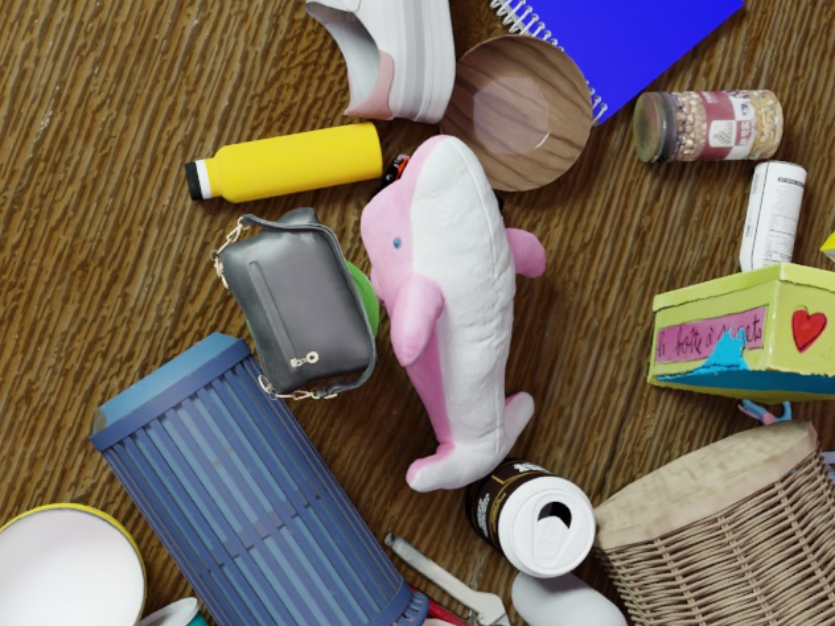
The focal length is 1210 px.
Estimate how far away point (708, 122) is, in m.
0.940
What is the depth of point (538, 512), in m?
0.868
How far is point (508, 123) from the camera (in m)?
0.929
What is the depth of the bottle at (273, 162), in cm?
91.1
